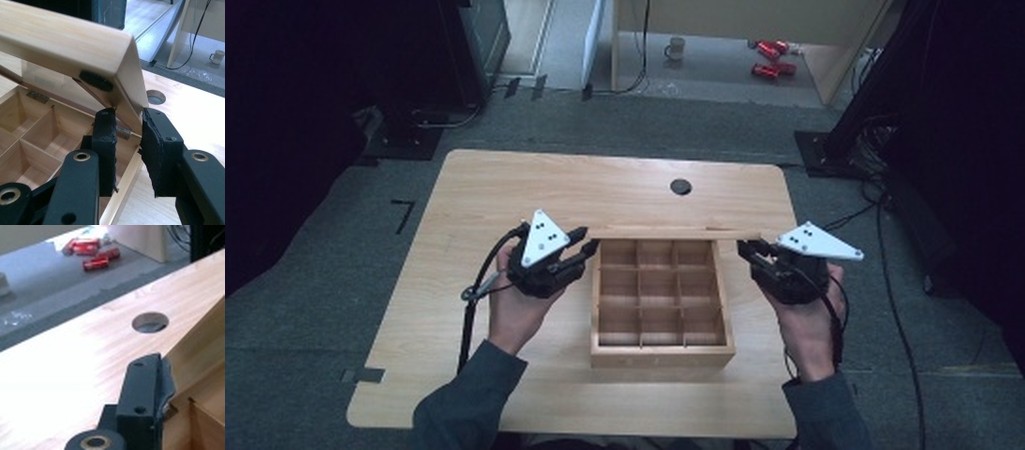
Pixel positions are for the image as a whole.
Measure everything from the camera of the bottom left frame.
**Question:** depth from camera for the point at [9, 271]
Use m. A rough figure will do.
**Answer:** The depth is 2.29 metres.

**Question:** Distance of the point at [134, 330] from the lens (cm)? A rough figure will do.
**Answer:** Looks like 48 centimetres.

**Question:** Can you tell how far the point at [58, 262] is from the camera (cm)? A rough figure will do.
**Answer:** Roughly 229 centimetres.

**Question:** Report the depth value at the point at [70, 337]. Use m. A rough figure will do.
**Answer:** That's 0.49 metres.

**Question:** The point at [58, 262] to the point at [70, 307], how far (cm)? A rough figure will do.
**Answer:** They're about 53 centimetres apart.

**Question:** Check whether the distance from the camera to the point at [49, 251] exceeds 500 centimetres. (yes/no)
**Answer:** No.

